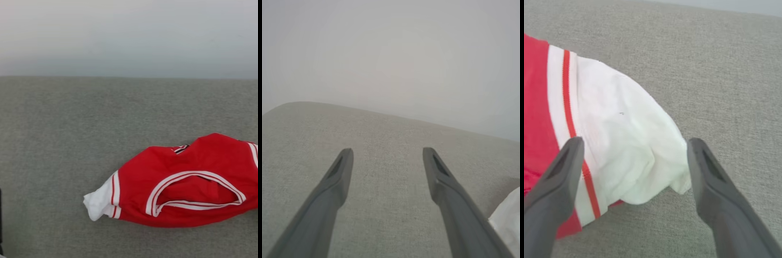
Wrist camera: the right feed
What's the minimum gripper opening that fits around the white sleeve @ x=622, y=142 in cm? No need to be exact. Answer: The white sleeve @ x=622, y=142 has a width of 5 centimeters.
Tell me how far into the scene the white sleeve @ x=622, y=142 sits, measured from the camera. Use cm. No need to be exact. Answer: Measured from the camera, the white sleeve @ x=622, y=142 is 14 centimeters away.
